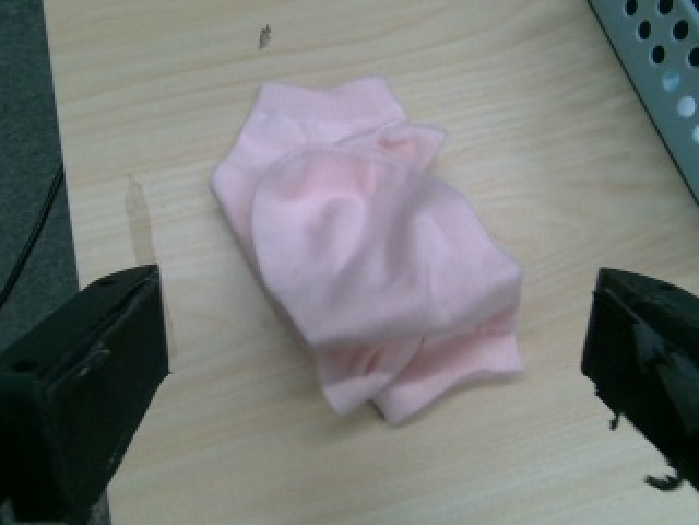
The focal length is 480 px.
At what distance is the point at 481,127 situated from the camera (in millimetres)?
243

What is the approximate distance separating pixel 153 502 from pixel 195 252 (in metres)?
0.105

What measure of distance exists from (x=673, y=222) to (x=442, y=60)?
0.141 m

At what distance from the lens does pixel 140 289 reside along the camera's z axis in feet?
0.276

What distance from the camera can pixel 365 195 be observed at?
0.636ft

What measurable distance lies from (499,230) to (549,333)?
0.170 ft

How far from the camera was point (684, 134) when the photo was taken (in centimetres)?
23.1

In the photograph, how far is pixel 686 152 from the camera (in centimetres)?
23.2

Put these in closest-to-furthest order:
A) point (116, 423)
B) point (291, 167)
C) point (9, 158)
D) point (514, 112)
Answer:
point (116, 423) → point (291, 167) → point (514, 112) → point (9, 158)

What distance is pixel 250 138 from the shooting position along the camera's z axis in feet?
0.756

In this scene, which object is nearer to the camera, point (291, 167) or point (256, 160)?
point (291, 167)

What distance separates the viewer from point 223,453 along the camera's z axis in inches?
7.55

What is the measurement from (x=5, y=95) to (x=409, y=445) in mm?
1118

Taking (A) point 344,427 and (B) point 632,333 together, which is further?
(A) point 344,427

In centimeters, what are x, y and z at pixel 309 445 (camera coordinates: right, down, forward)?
(-1.7, 7.5, 19.5)

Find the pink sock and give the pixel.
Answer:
[374, 250]

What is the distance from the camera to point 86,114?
233 mm

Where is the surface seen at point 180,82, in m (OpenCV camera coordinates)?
(-0.088, -0.093, 0.241)
